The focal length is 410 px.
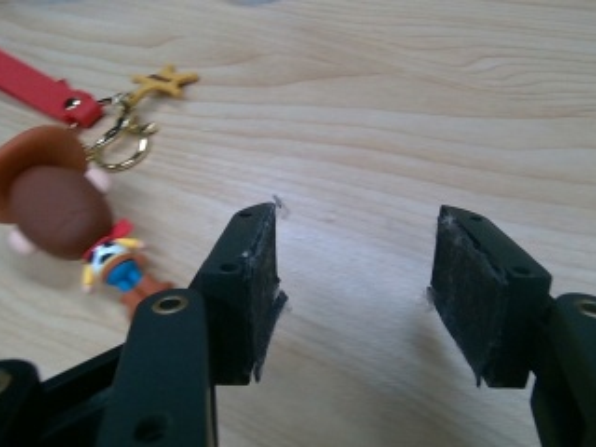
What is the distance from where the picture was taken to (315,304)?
0.407ft

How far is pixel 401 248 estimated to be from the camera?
13.0 centimetres

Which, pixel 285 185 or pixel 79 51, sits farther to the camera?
pixel 79 51

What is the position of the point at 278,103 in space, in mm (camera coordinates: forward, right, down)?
(175, -8, -52)

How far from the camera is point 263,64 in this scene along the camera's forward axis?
192 millimetres

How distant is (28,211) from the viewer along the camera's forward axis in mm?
130

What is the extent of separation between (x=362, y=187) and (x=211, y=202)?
0.055m

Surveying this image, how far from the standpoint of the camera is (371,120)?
16.2 cm

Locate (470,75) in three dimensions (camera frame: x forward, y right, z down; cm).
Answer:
(16.8, 7.4, -6.3)

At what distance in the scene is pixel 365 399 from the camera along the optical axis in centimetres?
10.8

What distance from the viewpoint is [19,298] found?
141 millimetres

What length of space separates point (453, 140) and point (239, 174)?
0.271 feet

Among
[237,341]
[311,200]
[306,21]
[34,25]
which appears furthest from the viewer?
[34,25]

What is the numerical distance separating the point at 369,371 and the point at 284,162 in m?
0.083

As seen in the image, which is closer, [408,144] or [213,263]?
[213,263]

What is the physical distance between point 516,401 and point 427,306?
0.109 feet

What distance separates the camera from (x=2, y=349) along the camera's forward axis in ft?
0.433

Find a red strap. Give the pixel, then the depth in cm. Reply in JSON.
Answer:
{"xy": [19, 79], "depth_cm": 19.9}
